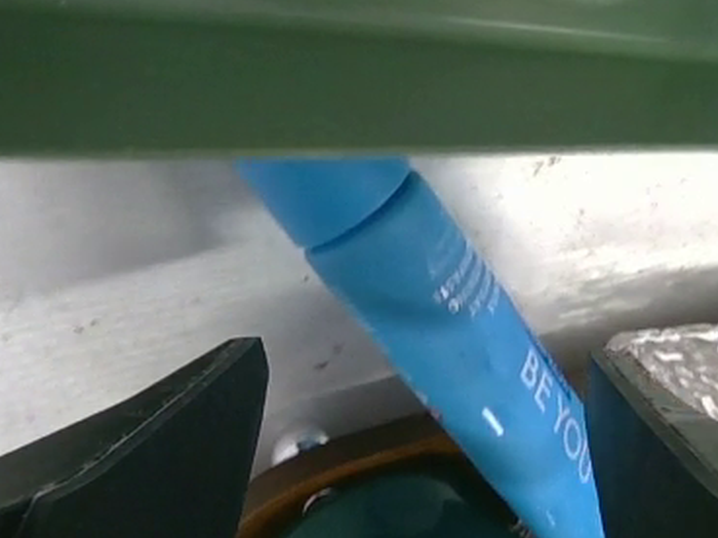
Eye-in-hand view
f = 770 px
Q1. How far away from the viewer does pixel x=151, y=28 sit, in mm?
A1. 139 mm

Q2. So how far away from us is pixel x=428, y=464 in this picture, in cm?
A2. 19.5 cm

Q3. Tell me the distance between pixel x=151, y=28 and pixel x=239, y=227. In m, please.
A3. 0.050 m

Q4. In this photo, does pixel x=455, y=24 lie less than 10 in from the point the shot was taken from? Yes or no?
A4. yes

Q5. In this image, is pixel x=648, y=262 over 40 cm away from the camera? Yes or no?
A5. no

